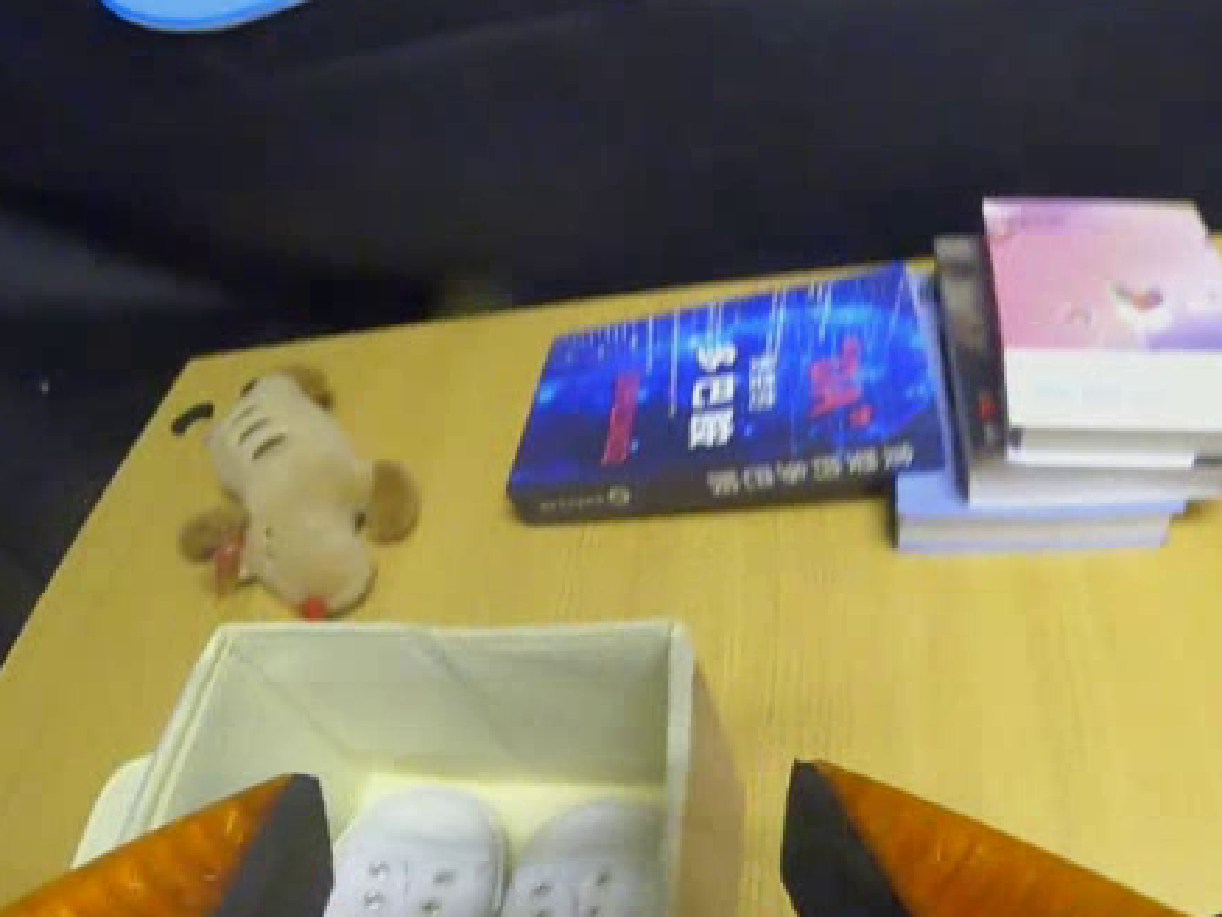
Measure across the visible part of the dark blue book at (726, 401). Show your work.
Real size ≈ 27.2 cm
Opposite edges: (523, 432), (941, 370)
Apparent size = √((941 − 523)² + (432 − 370)²) = 423 px
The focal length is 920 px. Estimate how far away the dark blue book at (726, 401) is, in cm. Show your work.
Depth = focal length × real size ÷ apparent size = 920 × 27.2 ÷ 423 = 59.2 cm
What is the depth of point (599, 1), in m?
0.654
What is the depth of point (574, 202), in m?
0.790
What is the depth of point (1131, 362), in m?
0.442
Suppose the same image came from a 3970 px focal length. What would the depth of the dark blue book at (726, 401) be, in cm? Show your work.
Depth = focal length × real size ÷ apparent size = 3970 × 27.2 ÷ 423 = 255.3 cm
